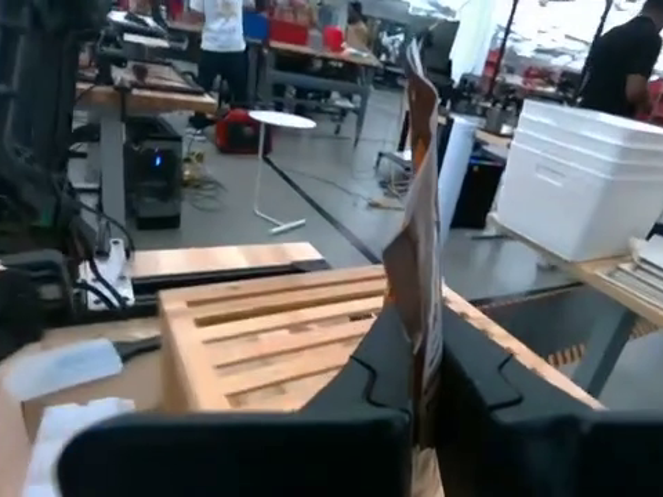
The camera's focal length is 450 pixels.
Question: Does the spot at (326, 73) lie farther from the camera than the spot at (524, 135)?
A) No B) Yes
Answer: B

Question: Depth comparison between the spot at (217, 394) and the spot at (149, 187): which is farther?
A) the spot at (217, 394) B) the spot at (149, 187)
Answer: B

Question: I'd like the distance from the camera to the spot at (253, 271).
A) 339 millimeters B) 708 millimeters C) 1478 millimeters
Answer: B

